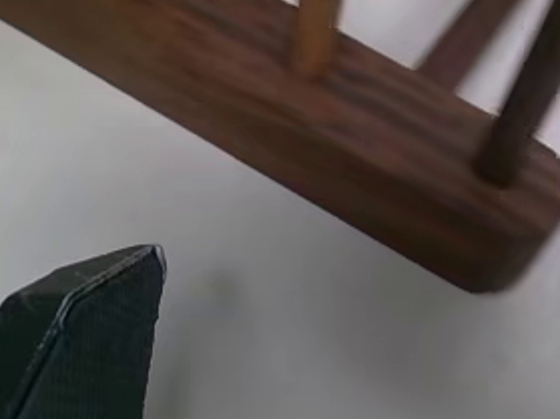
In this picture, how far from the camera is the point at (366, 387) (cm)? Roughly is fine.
12 cm
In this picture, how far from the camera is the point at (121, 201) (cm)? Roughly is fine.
14 cm
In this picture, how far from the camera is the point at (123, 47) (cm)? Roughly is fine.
15 cm
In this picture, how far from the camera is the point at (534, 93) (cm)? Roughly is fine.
12 cm
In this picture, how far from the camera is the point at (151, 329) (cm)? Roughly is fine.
10 cm
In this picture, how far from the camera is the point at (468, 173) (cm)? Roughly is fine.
13 cm
